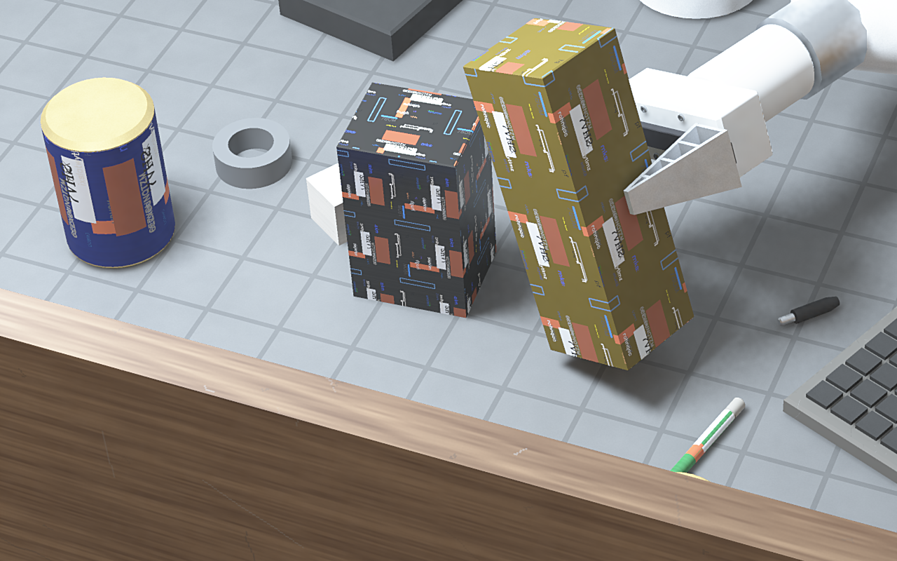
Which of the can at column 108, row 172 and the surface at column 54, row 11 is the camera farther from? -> The surface at column 54, row 11.
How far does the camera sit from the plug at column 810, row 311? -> 152 cm.
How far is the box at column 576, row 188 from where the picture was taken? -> 140 cm.
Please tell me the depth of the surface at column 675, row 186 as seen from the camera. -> 143 cm.
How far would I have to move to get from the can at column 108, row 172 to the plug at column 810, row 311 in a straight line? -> 46 cm.
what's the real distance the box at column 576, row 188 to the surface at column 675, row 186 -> 7 cm.
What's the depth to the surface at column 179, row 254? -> 161 cm.
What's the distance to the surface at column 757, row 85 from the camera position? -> 149 cm.
